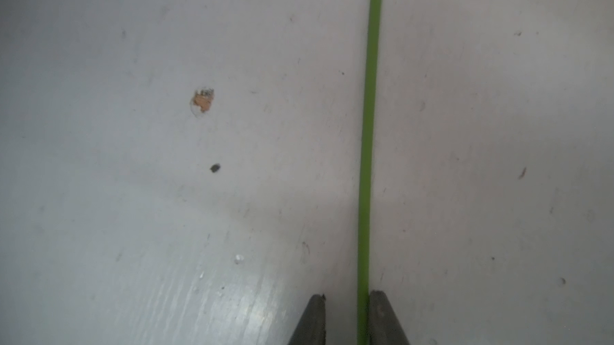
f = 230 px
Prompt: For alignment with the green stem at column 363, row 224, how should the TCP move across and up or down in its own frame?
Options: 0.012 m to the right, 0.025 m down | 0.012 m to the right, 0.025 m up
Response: 0.012 m to the right, 0.025 m up

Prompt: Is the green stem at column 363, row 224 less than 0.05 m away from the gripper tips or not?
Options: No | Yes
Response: Yes

